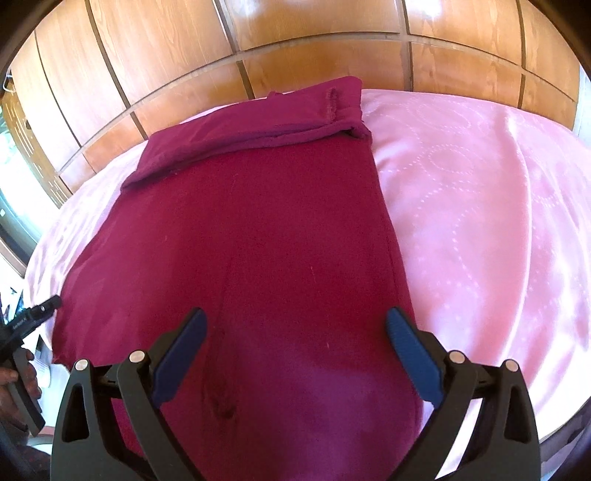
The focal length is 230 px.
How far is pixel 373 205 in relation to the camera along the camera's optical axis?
0.169 m

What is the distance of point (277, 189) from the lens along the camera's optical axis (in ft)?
0.666

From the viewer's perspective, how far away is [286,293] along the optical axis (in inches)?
5.51

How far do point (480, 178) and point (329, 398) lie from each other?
240 mm

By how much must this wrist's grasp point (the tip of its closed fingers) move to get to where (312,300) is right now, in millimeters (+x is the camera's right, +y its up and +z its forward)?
(10, 5, 4)

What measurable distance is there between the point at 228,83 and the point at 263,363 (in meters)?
0.606

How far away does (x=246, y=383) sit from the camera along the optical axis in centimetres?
11.0

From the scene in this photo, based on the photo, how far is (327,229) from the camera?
0.534 feet

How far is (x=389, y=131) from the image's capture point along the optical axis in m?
0.252

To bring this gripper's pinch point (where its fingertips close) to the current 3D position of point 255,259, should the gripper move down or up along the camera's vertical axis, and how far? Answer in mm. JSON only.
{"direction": "up", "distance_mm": 27}

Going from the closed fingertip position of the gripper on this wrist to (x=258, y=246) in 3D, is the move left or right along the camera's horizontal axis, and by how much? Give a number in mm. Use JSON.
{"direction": "left", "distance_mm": 28}

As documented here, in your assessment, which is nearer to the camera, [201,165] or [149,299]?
[149,299]

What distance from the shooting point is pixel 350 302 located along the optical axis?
0.127m

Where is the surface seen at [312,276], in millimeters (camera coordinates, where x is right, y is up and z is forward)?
(11, -19, 143)

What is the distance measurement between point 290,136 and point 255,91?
1.164 feet

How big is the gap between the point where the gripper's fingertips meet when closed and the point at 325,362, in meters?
0.036

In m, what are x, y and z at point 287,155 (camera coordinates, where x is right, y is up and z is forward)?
(-0.008, 0.099, 0.235)

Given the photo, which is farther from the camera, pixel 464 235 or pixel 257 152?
pixel 257 152

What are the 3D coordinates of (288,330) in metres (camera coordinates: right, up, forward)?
(-0.003, -0.048, 0.125)

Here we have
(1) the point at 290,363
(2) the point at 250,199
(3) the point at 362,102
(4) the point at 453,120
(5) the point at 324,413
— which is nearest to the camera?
(5) the point at 324,413

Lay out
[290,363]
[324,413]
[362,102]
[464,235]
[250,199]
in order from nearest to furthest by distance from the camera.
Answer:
[324,413] → [290,363] → [464,235] → [250,199] → [362,102]

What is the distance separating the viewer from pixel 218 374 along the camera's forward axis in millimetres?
114

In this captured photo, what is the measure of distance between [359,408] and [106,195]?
603mm

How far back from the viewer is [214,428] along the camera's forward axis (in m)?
0.094

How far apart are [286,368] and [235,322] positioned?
45mm

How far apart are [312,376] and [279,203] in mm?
138
